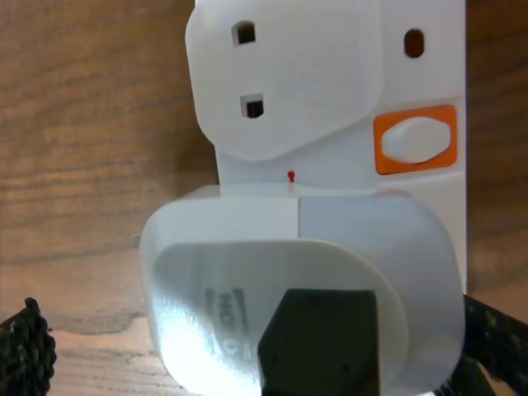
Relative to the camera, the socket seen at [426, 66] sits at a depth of 84 mm.
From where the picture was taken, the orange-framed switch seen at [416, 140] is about 88 mm away.
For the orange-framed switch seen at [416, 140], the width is 21 mm.
